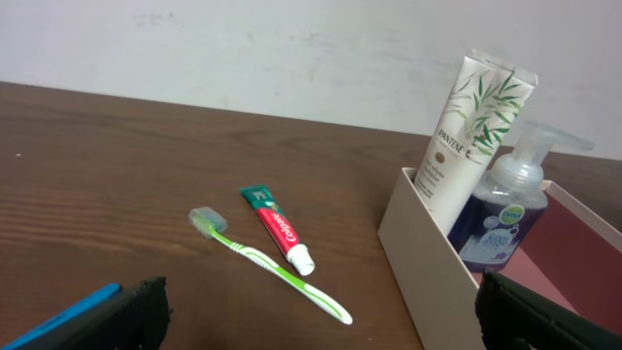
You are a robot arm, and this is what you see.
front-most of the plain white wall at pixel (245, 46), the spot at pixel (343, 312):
spot at pixel (343, 312)
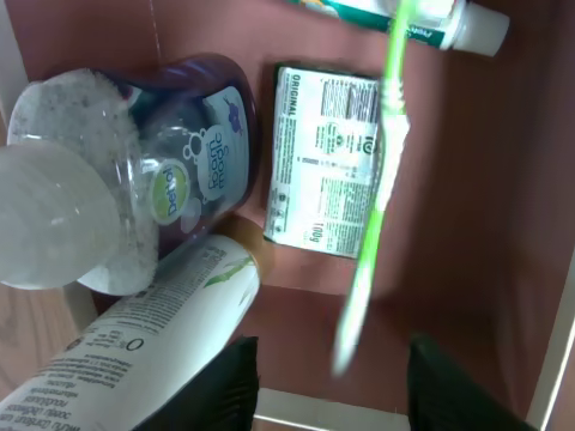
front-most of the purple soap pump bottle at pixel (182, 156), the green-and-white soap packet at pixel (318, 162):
purple soap pump bottle
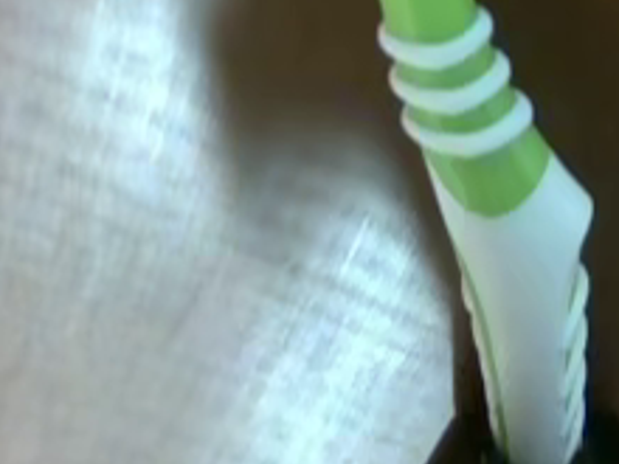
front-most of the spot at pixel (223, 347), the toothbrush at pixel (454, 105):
toothbrush at pixel (454, 105)
